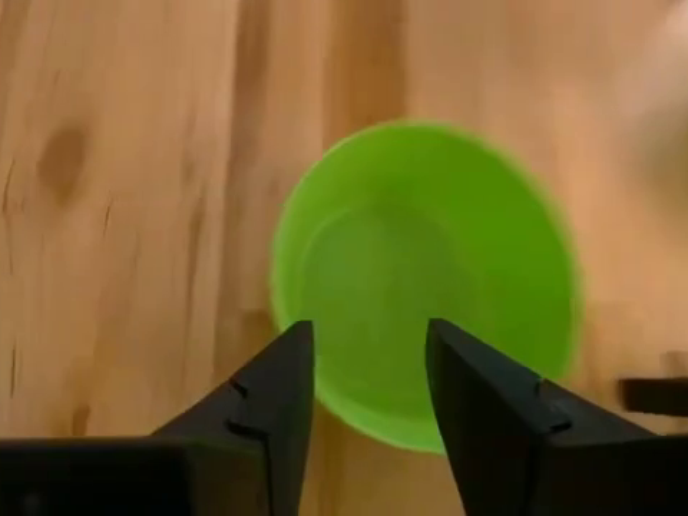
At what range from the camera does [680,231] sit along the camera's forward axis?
27.8 centimetres

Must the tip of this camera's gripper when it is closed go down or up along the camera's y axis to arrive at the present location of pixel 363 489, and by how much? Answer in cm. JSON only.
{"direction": "down", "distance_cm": 7.6}

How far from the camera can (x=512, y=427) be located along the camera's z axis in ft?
0.212

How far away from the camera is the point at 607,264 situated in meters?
0.256

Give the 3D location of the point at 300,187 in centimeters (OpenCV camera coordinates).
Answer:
(-1.6, -2.6, 16.8)

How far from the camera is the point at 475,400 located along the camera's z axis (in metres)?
0.076

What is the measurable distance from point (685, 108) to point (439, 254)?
0.206m

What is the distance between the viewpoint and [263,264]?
0.200 metres

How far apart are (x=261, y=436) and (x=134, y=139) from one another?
174 mm

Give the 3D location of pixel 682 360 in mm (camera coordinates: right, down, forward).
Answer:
(186, 56, 257)

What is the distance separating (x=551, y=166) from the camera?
0.257 m

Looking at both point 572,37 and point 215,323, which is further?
point 572,37

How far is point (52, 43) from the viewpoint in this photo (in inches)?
7.58

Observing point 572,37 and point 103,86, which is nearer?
point 103,86

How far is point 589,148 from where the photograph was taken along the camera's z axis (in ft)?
0.877

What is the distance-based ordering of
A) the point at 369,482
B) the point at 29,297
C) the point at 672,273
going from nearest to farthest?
the point at 29,297 < the point at 369,482 < the point at 672,273

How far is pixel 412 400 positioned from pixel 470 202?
9.0cm

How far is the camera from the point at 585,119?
0.269 meters

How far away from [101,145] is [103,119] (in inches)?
0.46

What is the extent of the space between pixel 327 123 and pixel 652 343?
0.209 meters

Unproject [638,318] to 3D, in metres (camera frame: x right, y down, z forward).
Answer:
(0.160, 0.033, 0.255)

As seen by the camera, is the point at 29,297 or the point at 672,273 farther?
the point at 672,273

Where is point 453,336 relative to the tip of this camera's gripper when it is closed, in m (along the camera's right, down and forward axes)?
(0.014, -0.003, -0.016)

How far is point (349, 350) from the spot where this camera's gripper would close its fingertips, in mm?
91

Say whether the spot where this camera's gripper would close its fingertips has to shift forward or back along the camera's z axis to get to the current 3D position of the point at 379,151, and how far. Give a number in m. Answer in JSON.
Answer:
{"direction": "forward", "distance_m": 0.082}

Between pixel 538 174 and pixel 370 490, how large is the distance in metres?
0.182

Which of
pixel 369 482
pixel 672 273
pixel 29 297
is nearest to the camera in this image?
pixel 29 297
